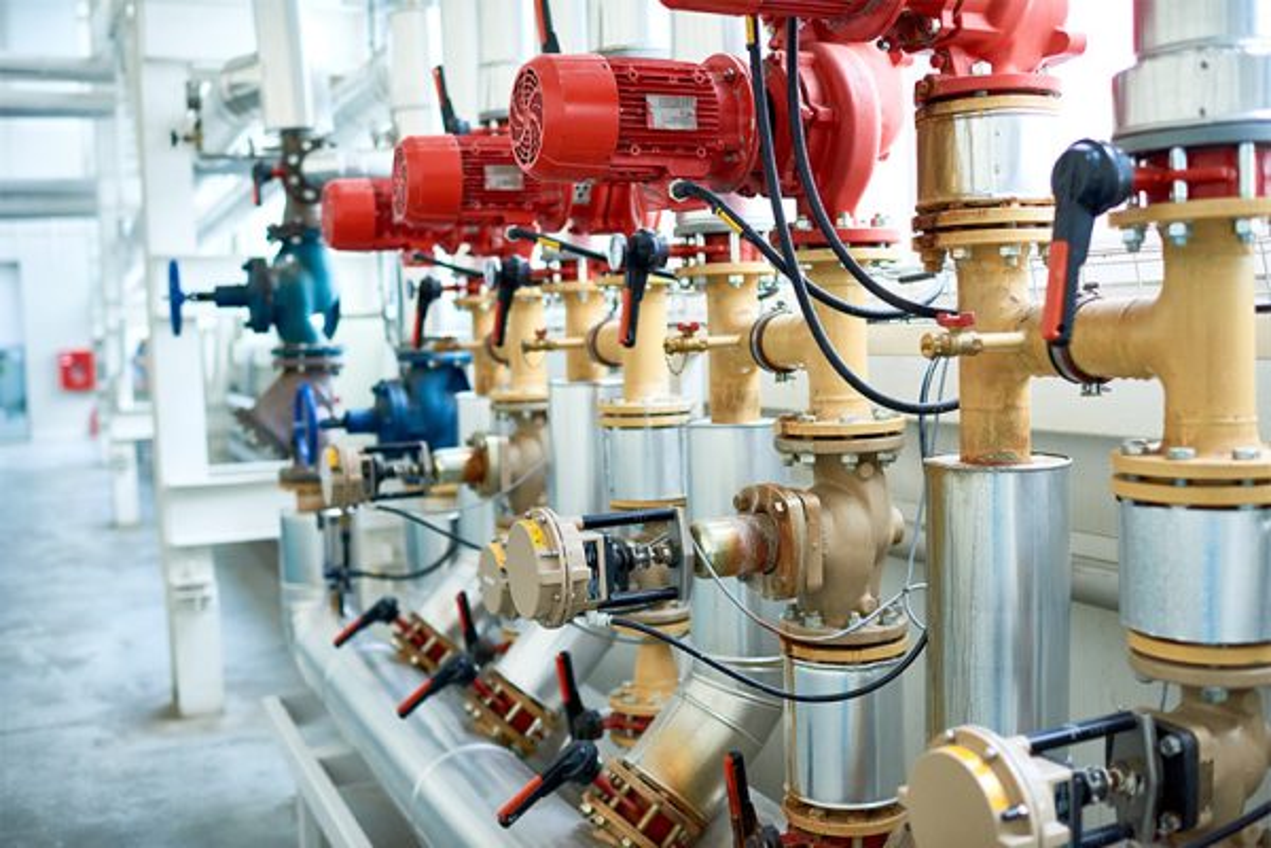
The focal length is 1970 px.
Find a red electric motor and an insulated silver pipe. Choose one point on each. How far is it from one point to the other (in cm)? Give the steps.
Red electric motor: pixel (706, 121), depth: about 262.3 cm
Insulated silver pipe: pixel (998, 594), depth: about 233.6 cm
Difference in the image plane: about 69.1 cm
Depth difference = 262.3 - 233.6 = 28.7 cm
Distance = sqrt(difference in the image plane^2 + depth difference^2) = sqrt(69.1^2 + 28.7^2) = 74.8 cm
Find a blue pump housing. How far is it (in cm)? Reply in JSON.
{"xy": [416, 401], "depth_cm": 493.2}
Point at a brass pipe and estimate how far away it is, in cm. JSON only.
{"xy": [1187, 342], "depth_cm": 216.0}
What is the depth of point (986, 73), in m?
2.417
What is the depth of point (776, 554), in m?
2.641
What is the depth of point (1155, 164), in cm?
214.8
